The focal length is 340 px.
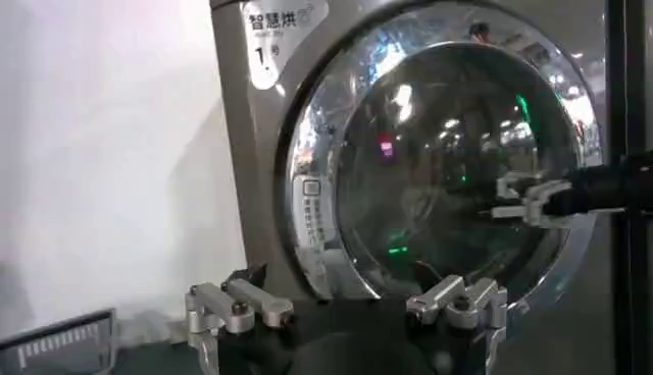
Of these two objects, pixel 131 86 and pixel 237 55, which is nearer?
pixel 237 55

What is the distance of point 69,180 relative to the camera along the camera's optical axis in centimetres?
115.0

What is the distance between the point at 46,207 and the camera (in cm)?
114.7

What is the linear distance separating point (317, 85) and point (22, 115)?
1168 mm

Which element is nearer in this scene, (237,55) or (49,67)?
(237,55)

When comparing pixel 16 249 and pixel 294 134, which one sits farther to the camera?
pixel 16 249

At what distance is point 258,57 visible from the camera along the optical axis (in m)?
0.465

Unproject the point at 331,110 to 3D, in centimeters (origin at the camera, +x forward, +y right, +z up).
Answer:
(46.6, 0.9, 10.7)

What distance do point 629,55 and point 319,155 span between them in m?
0.575

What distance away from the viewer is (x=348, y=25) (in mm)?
473

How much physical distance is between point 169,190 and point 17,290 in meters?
0.623

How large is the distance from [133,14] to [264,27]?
3.085 feet

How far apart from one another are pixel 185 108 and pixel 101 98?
0.270 meters

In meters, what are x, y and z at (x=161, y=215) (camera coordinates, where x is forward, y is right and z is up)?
(1.218, -0.591, -0.100)

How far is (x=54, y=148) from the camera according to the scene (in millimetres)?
1128

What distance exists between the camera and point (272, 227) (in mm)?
504

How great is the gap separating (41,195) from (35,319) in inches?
17.83

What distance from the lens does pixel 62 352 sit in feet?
3.246

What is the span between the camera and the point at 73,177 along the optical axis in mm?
1151

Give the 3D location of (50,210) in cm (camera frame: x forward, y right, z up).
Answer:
(115.1, -94.4, -7.8)

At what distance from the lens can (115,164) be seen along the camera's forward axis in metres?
1.170
